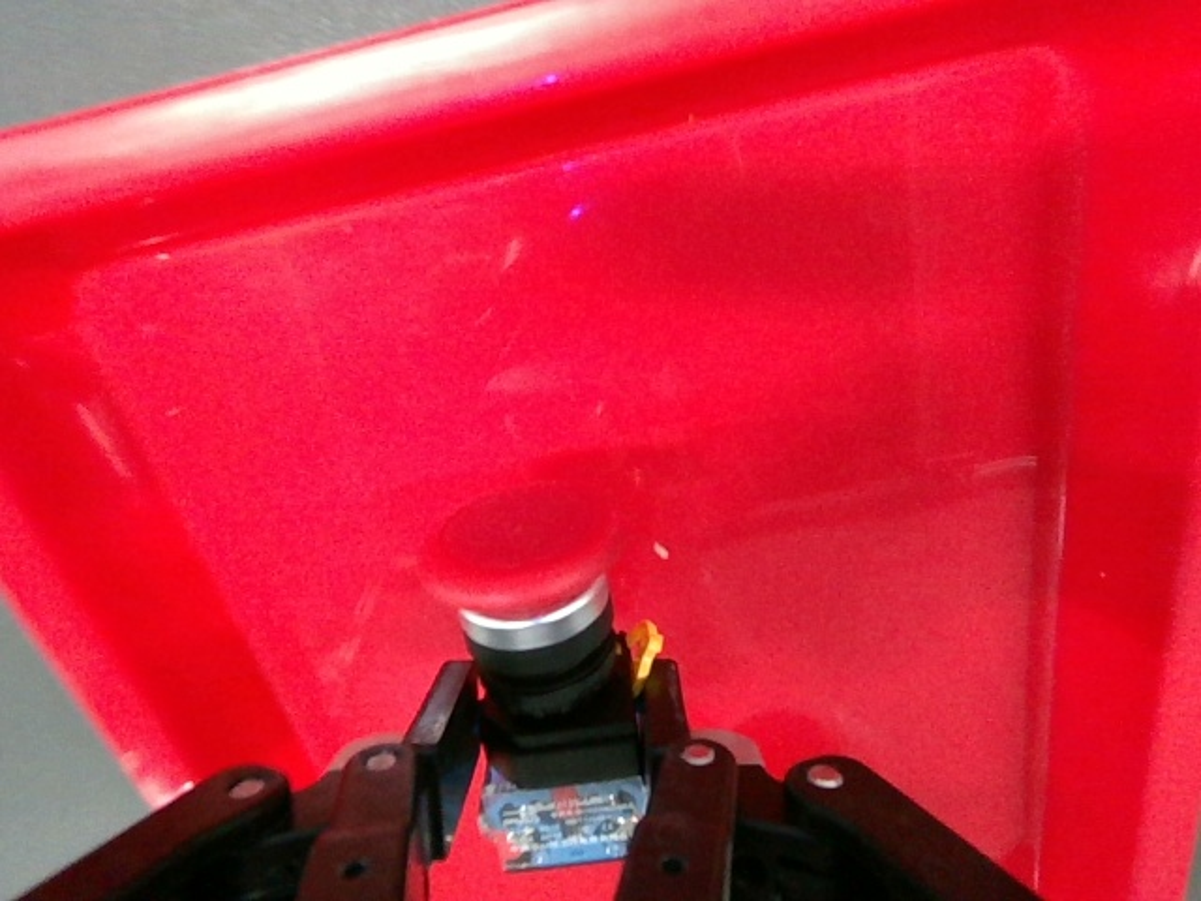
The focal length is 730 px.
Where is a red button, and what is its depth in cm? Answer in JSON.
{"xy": [522, 549], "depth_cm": 13.0}
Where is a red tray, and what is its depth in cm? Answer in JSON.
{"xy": [822, 276], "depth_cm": 15.5}
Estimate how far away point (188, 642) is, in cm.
18.4
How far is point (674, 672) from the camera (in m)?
0.15
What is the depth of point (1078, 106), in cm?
13.8
